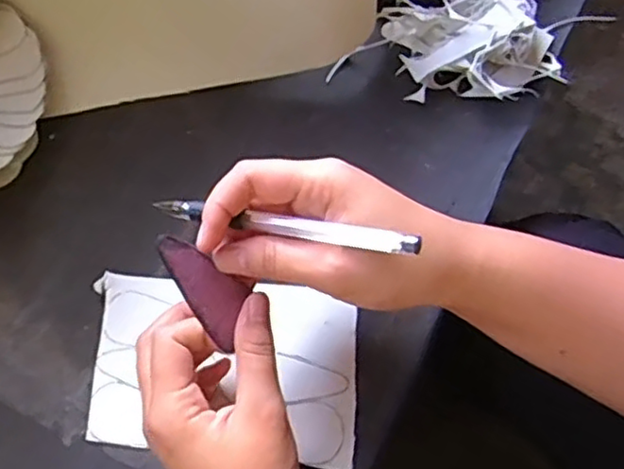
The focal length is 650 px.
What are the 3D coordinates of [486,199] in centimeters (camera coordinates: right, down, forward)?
(10.6, -2.1, 39.6)

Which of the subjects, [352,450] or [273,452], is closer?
[273,452]

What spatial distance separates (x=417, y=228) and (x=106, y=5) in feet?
0.90

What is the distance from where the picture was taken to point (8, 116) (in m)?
0.42

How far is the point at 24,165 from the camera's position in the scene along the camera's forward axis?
43.4cm

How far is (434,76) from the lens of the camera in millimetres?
436

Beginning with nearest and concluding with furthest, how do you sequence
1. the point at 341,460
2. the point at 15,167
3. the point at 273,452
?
the point at 273,452 → the point at 341,460 → the point at 15,167

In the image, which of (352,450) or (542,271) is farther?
(352,450)

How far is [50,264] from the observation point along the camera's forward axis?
16.21 inches

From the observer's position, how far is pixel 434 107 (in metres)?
0.44

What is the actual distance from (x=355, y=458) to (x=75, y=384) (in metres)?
0.17

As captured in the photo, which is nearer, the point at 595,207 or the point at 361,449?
the point at 361,449

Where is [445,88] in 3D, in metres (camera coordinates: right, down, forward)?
(0.089, -0.098, 0.438)

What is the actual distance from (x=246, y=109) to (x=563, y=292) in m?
0.24

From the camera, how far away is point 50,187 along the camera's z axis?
43.3 cm

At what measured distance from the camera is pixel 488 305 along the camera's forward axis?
308mm

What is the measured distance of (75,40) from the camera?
0.45 meters

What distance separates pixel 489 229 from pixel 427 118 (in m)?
0.13

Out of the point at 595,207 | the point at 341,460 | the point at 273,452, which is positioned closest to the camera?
the point at 273,452

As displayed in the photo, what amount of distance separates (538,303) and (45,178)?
31.8 cm

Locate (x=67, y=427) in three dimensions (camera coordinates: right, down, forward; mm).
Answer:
(-138, 109, 370)

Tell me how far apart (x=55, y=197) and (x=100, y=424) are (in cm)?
15.3

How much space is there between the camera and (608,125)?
923 millimetres
